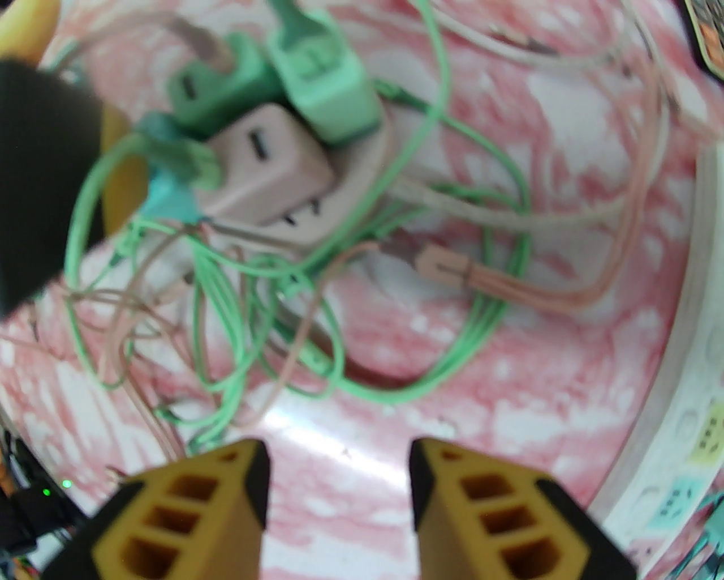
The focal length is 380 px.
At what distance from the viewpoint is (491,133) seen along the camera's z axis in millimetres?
161

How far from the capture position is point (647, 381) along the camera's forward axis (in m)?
0.135

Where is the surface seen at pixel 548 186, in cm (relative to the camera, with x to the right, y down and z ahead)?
(9.9, -4.2, 15.3)

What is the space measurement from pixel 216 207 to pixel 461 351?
0.391ft

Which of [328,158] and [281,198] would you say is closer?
[281,198]

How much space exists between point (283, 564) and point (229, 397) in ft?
0.429

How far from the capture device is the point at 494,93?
0.160 m

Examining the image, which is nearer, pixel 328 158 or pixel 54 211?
pixel 54 211

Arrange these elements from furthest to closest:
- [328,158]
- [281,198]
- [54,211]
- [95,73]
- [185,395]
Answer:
1. [95,73]
2. [185,395]
3. [328,158]
4. [281,198]
5. [54,211]

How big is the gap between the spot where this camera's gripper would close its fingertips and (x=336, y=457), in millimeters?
103

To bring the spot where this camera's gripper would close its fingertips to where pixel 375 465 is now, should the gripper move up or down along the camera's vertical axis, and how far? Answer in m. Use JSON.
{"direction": "down", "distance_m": 0.048}

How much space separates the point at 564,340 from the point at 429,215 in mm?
88

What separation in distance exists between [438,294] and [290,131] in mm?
99

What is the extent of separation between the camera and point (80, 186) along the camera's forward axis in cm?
7.1

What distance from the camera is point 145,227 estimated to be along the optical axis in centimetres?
21.6

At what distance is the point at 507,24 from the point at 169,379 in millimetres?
290

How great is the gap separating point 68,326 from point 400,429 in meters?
0.267

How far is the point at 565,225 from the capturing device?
0.151 metres

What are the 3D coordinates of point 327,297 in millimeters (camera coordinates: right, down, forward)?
(-5, 11, 184)

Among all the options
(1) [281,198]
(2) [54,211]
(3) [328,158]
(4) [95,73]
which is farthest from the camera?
(4) [95,73]

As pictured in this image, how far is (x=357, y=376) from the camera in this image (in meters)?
0.179

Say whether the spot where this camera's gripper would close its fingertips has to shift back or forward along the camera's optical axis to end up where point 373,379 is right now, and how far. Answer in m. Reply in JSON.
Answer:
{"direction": "forward", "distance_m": 0.087}

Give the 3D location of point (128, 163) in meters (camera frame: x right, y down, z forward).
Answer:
(-0.057, -0.030, 0.087)

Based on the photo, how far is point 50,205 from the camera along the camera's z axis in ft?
0.210

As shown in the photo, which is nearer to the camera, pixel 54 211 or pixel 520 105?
pixel 54 211

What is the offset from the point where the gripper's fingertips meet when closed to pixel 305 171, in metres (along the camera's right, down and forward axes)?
(-0.013, -0.082, 0.028)

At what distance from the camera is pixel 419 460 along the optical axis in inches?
3.13
